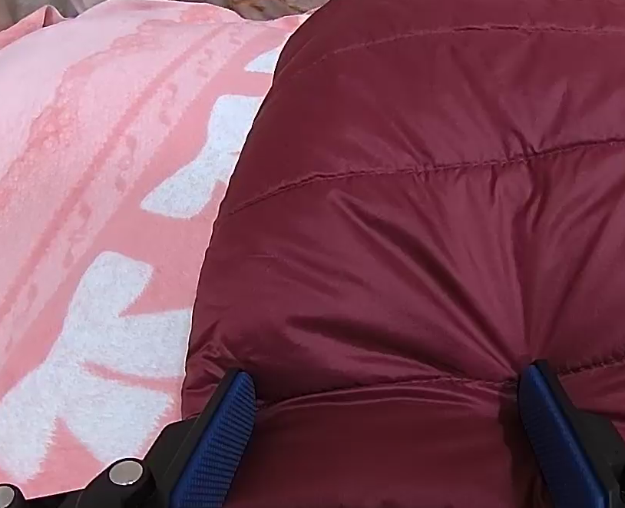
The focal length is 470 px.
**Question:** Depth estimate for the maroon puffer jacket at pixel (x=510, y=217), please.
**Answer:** Approx. 11.2 centimetres.

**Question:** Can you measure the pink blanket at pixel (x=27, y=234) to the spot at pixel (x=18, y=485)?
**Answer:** Approx. 16.2 centimetres.

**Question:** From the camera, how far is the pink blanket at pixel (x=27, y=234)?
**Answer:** Approx. 25.7 centimetres.

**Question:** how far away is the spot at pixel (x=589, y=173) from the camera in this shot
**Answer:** Approx. 10.7 centimetres.

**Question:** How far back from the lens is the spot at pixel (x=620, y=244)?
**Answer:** Approx. 9.6 centimetres.

